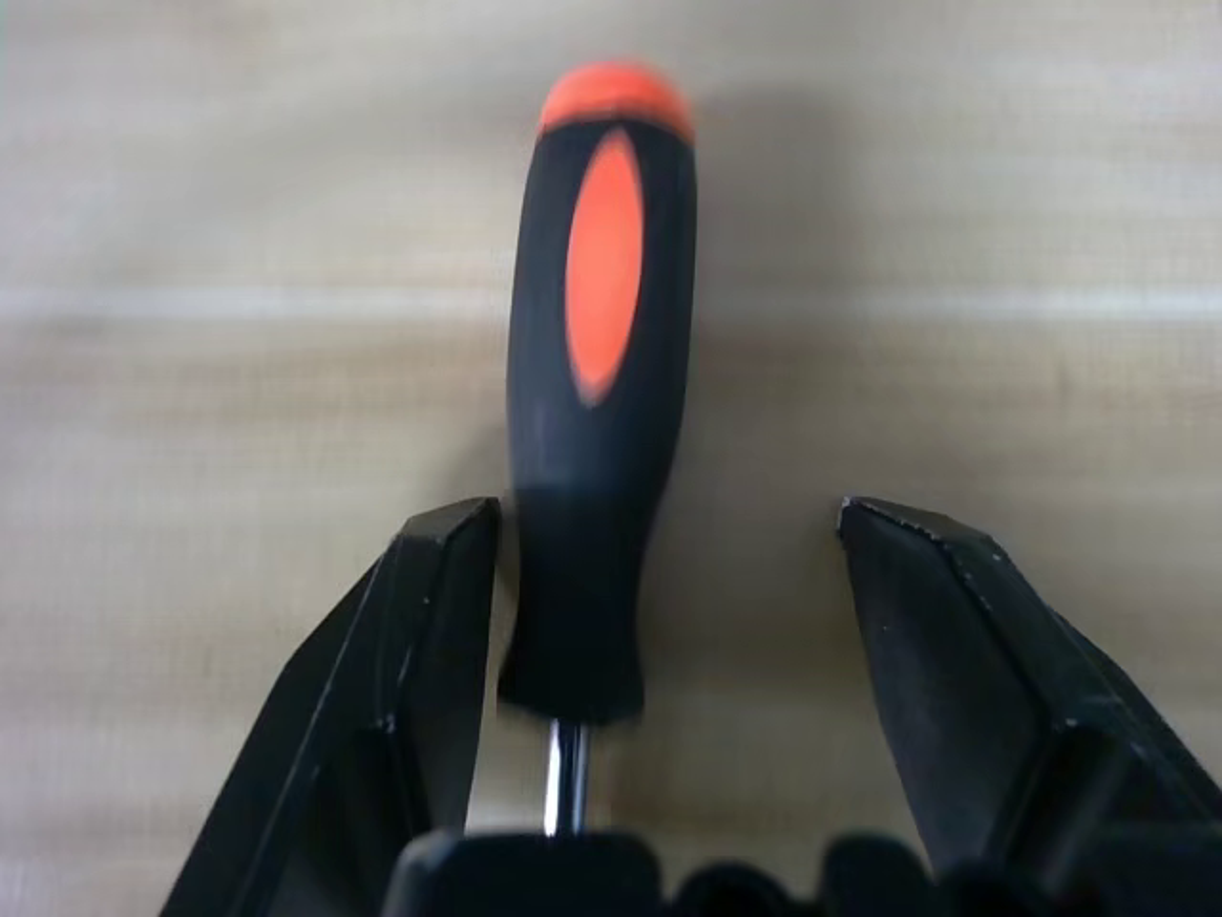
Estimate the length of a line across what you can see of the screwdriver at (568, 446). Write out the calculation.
Physical size ~ 2.1 cm
Edges: (511, 443), (673, 454)
Apparent size = sqrt((673 - 511)**2 + (454 - 443)**2) = 162 px
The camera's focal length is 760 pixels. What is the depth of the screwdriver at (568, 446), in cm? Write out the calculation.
Distance = focal length * physical size / apparent size = 760 * 2.1 / 162 = 9.9 cm
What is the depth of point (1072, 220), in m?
0.12
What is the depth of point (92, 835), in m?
0.10
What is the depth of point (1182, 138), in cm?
12.1
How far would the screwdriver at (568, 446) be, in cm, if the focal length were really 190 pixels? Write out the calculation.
Distance = focal length * physical size / apparent size = 190 * 2.1 / 162 = 2.5 cm
